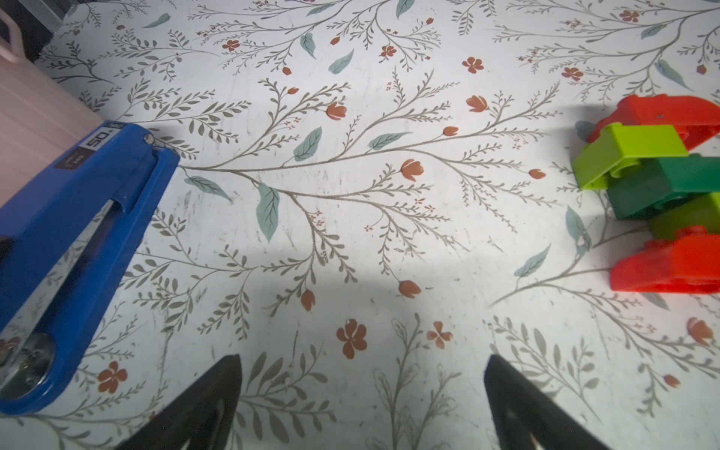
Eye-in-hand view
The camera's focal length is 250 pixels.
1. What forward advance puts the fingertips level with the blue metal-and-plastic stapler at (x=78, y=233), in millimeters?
54
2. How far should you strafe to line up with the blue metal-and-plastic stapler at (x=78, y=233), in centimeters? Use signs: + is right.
-14.8
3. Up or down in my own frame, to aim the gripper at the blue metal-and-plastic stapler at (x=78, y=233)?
up
